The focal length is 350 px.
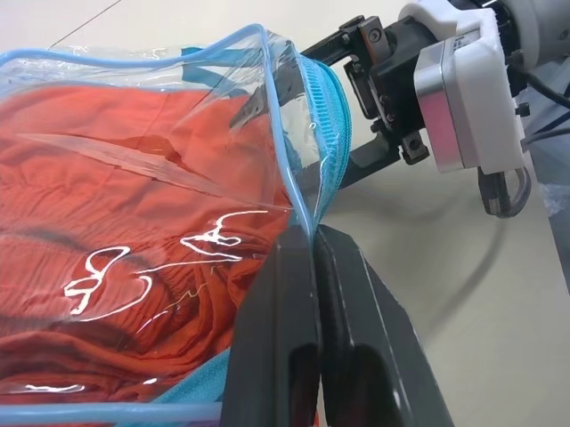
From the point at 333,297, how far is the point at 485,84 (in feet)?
0.31

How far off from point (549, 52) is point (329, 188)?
14.8 cm

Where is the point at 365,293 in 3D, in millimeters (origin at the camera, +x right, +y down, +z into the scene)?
(15, 15, 66)

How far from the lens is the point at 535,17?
159 millimetres

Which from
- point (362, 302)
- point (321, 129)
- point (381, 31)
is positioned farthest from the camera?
point (381, 31)

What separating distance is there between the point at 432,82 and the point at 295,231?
0.08 m

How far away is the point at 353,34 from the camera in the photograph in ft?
0.56

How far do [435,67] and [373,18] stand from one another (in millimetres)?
57

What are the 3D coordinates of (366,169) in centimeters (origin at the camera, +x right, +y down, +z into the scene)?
(4.6, -2.6, 19.9)

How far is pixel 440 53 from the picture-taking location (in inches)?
5.06

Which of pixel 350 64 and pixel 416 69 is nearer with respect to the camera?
pixel 416 69

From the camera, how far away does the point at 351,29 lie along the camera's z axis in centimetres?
17.3

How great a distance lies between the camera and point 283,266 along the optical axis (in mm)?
70

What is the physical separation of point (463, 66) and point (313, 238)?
82 millimetres

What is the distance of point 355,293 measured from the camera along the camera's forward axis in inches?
2.60

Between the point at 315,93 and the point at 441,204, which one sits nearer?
the point at 315,93

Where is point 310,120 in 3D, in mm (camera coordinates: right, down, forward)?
(8, -31, 115)

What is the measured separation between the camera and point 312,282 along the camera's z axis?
6.8 centimetres

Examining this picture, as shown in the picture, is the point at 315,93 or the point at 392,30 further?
the point at 392,30

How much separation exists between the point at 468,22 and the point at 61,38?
31.2 centimetres

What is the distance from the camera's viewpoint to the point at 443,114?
0.13 metres

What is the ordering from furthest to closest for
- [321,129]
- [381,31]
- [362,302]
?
1. [381,31]
2. [321,129]
3. [362,302]

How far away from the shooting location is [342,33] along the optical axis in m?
0.18
